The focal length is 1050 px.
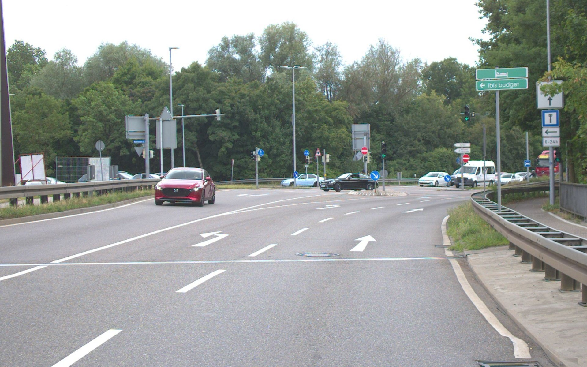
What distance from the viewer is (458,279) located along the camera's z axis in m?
14.9

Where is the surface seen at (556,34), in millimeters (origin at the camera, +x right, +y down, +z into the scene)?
(10437, -5853, 41561)

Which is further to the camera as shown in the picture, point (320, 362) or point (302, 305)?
point (302, 305)

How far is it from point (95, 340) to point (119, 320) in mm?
1310

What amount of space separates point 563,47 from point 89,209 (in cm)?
1907

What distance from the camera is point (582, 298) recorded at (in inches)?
460

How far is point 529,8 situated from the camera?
1865 inches

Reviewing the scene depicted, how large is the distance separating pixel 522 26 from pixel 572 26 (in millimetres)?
11401

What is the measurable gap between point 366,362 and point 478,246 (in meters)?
11.6

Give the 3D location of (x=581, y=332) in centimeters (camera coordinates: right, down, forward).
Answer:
(259, 133, 943)

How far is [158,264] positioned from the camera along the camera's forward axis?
52.4 ft

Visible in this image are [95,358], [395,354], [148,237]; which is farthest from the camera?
[148,237]

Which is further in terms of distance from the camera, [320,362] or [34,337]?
[34,337]

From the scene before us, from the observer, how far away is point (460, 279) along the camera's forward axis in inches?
590

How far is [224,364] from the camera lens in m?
8.07

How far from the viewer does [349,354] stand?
28.5 ft

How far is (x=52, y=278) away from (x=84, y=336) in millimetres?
4783

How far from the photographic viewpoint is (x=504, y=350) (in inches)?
352

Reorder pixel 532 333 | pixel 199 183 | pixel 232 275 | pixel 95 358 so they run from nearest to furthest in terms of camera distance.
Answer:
pixel 95 358
pixel 532 333
pixel 232 275
pixel 199 183

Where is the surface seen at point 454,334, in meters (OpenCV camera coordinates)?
(1.54, 1.44, 10.05)

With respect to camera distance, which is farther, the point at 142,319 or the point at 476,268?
the point at 476,268

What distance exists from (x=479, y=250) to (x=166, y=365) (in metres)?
12.2

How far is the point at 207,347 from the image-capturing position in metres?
8.81
